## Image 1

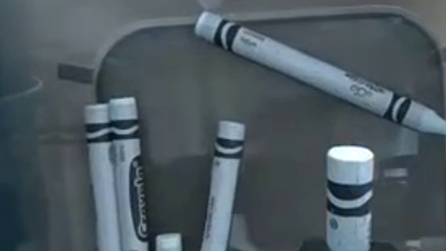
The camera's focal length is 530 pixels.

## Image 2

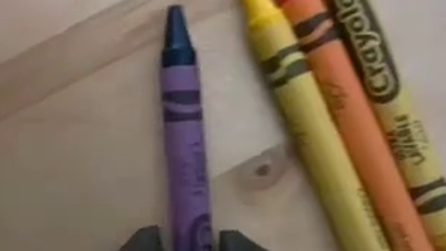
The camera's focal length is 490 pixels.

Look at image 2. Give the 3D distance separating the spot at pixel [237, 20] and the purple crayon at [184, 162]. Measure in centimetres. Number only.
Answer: 3.4
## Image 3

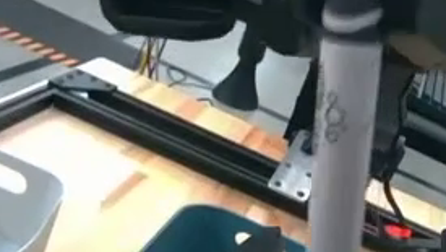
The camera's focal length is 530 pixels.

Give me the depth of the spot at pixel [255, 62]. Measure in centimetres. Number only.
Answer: 287.9
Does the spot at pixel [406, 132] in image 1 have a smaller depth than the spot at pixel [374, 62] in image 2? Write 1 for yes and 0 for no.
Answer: 0
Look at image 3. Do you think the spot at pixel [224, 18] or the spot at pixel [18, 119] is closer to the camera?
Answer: spot at pixel [224, 18]
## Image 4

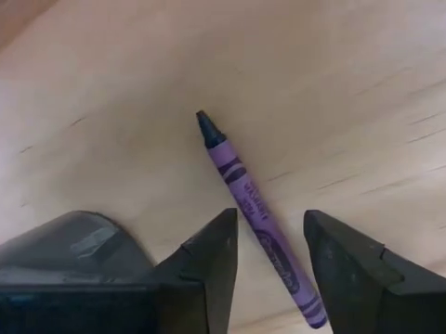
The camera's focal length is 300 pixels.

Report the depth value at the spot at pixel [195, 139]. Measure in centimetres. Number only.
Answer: 10.8
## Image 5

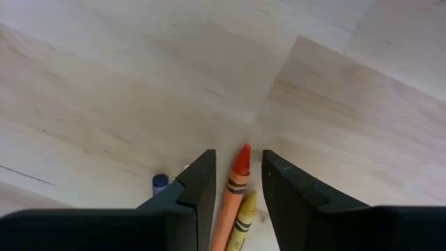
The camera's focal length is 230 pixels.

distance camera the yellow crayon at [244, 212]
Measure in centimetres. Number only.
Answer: 11.6
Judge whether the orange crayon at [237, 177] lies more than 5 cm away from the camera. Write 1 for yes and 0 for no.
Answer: 1
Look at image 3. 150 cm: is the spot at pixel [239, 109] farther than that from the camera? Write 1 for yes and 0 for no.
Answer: 1
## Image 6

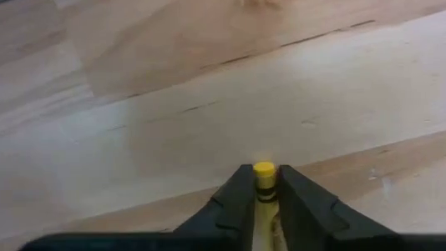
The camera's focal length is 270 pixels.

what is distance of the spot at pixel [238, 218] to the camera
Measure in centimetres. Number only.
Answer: 6.3
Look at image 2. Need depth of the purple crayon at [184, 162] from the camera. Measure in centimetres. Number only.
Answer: 10.1
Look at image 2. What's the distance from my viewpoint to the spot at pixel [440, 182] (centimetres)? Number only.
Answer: 11.3
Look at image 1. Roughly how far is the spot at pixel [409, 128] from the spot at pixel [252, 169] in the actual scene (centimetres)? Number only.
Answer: 5.5
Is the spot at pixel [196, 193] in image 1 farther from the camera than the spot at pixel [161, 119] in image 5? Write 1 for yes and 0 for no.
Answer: 1
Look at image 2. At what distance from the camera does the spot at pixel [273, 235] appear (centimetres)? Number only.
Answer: 11.1
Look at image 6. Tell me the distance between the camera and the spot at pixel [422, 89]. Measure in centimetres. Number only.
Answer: 9.2
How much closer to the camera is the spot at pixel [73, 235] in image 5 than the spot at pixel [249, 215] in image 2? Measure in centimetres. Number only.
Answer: 7.7
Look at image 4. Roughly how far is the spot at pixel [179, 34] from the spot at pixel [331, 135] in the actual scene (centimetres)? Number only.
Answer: 5.9
